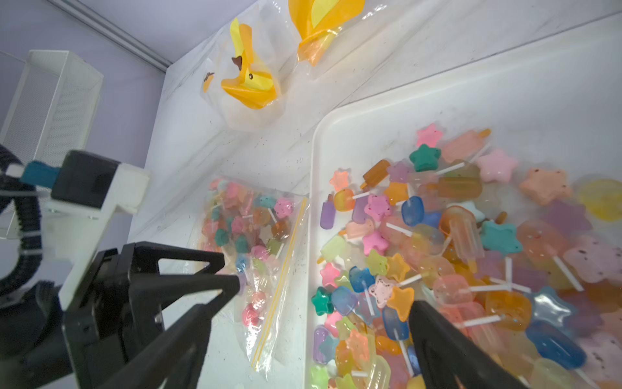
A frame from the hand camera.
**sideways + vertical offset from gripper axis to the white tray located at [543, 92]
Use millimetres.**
right: 170 mm, up: 76 mm

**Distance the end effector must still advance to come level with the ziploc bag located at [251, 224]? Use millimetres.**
~176 mm

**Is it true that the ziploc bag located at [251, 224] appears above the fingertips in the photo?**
yes

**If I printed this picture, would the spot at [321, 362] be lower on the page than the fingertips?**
yes

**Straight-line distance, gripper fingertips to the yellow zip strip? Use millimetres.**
~165 mm

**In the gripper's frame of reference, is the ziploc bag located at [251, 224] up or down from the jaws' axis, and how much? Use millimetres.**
down: 80 mm

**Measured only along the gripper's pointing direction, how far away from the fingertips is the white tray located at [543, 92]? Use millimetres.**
~109 mm

